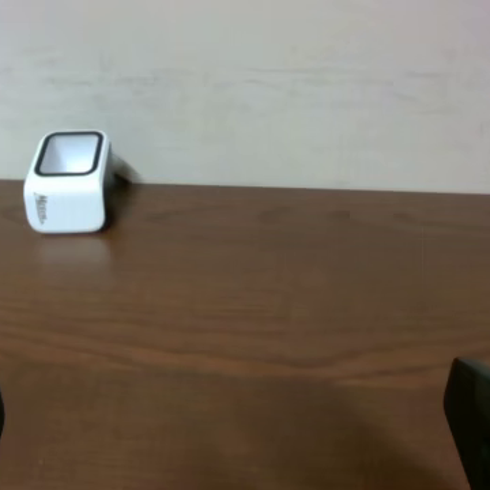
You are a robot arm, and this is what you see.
the scanner at (x=68, y=183) fingertip range: 417 millimeters
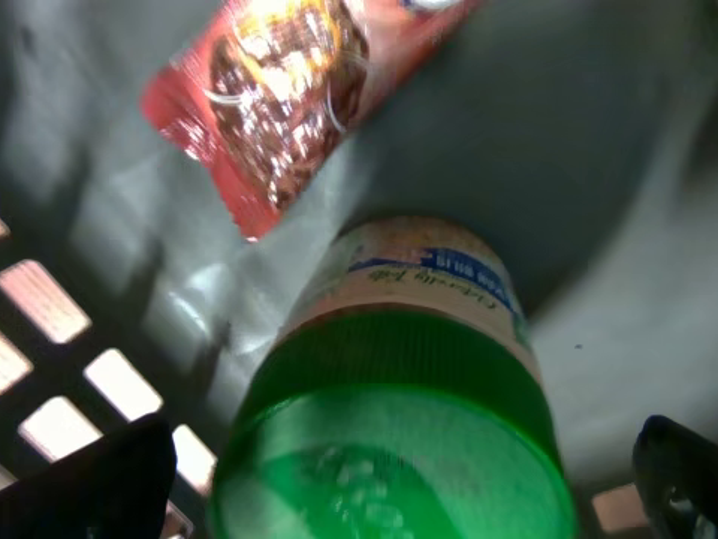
the red snack packet at (x=284, y=90) fingertip range: 87 millimeters
